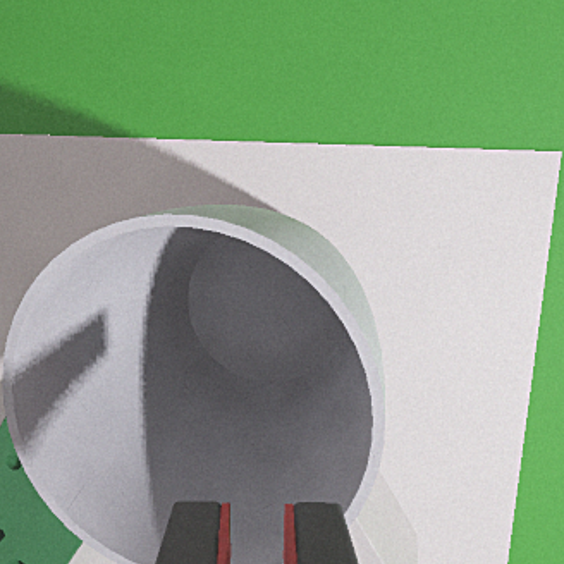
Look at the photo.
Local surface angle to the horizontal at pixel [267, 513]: 86 degrees
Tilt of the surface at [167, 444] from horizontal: 82 degrees
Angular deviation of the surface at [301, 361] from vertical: 90 degrees
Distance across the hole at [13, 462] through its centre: 0.3 inches
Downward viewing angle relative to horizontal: 74 degrees
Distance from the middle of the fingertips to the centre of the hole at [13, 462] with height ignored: 5.6 inches
